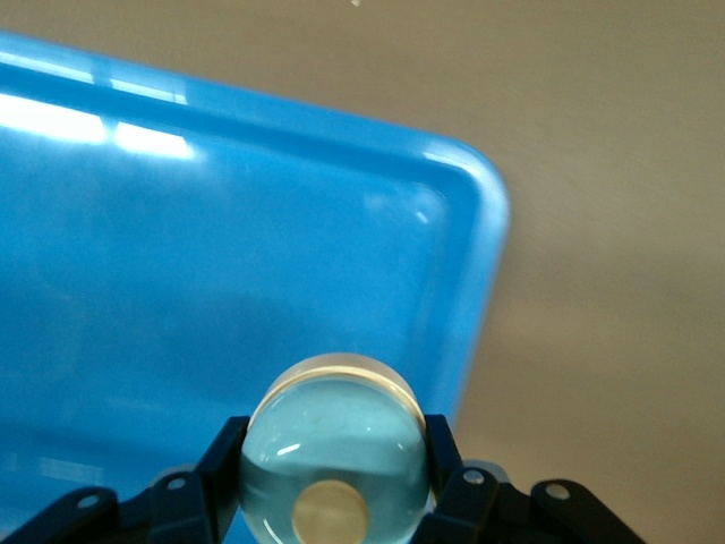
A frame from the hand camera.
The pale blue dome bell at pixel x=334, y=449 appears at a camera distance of 0.119 m.
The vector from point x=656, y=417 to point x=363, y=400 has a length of 0.246 m.
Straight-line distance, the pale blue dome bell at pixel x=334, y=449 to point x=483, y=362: 0.169 m.
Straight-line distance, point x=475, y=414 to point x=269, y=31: 0.252 m.
